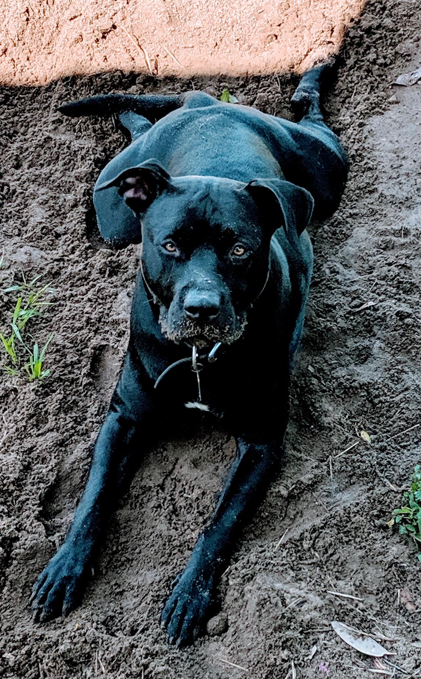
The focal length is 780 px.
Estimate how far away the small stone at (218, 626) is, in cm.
286.5
